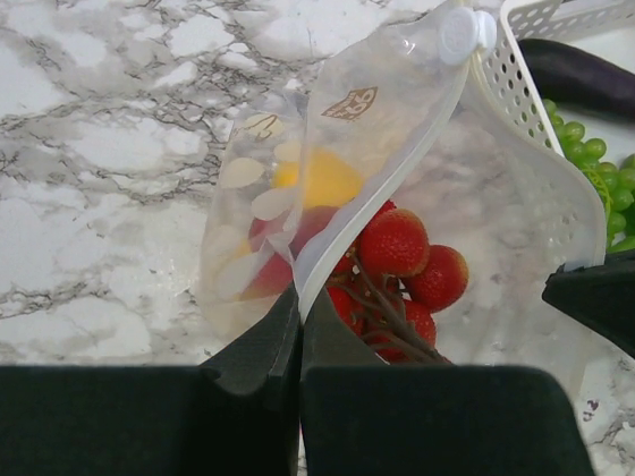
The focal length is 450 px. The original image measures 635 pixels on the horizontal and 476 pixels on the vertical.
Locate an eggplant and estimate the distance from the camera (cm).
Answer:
(608, 83), 37.6 cm

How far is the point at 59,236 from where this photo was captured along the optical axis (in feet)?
1.23

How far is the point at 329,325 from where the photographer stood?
0.10 metres

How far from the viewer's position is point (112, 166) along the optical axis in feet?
1.27

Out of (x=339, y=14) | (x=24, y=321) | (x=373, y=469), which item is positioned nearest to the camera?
(x=373, y=469)

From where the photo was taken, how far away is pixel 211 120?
1.303ft

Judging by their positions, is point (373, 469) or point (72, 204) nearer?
point (373, 469)

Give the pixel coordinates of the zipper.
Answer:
[387, 173]

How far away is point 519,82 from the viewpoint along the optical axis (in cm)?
33.7

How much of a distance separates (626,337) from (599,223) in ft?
0.14

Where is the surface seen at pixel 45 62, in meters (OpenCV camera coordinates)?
(-0.242, -0.156, 0.397)

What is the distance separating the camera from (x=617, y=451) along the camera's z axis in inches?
14.65

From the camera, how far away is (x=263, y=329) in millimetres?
100

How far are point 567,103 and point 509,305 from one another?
0.19 m

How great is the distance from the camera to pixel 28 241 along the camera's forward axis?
0.37 metres

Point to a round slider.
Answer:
(460, 34)

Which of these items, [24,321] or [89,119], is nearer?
[24,321]

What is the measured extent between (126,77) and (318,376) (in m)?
0.43

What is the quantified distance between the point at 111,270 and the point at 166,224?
0.06 m

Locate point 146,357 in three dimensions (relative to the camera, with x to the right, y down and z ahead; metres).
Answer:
(-0.139, 0.097, 0.363)
